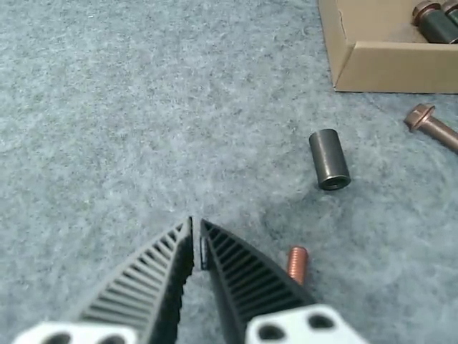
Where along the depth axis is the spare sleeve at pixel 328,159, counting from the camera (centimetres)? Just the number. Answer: 17.4
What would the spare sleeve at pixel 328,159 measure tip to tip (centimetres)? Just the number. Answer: 3.5
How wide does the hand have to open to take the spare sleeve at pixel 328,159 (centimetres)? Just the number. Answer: 1.5
